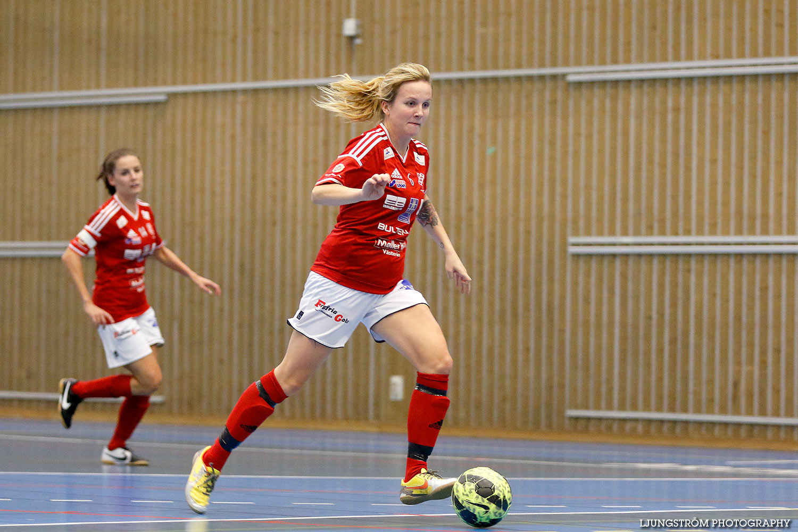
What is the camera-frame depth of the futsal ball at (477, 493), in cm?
806.2
